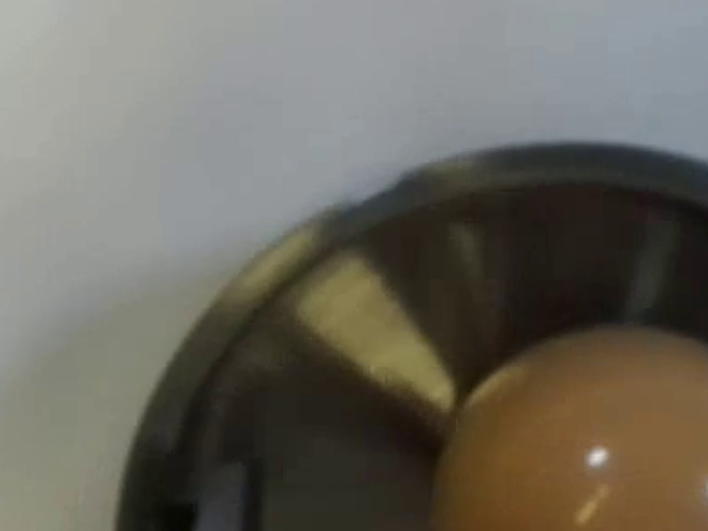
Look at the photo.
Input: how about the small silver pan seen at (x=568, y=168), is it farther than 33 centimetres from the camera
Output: no
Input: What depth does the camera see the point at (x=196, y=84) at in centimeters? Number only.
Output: 16.4
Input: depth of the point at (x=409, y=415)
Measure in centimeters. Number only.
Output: 16.6
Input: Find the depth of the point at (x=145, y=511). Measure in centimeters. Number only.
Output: 16.3
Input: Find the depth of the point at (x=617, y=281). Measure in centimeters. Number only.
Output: 16.2
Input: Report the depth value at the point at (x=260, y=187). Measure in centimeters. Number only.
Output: 16.7
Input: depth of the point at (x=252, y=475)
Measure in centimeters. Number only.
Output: 15.2
